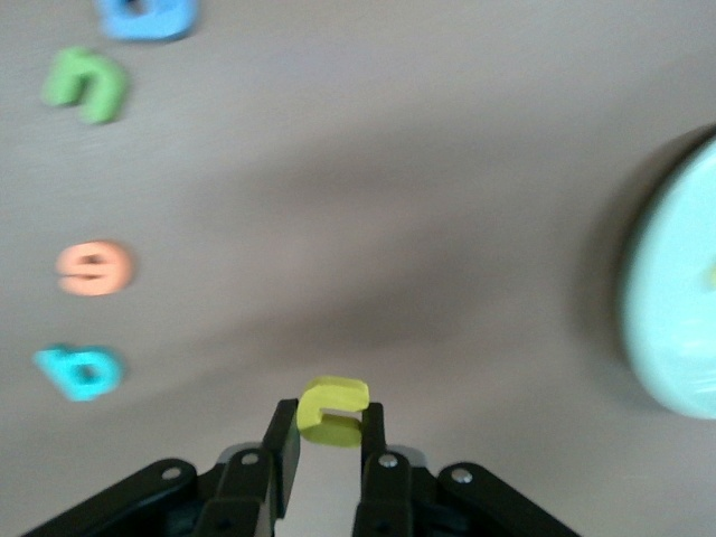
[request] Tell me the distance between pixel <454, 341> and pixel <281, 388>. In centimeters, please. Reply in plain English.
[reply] About 10.4 centimeters.
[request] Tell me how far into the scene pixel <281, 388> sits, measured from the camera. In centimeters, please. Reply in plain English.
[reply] 24.4 centimeters or so.
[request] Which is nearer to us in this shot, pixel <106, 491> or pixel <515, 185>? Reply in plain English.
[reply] That's pixel <106, 491>.
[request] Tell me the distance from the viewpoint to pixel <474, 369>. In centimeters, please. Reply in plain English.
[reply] I'd estimate 26.5 centimeters.
